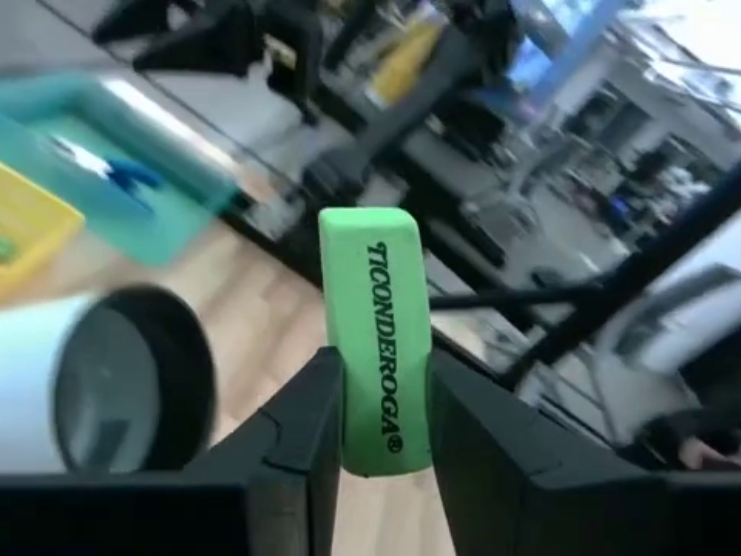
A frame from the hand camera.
- Quick question, how long is the green eraser? Reply in plain English.
- Along its longest axis, the green eraser measures 0.056 m.
- Set the gripper width for the green eraser: how wide is it? Reply in plain English.
- The physical width of the green eraser comes out to 0.021 m.
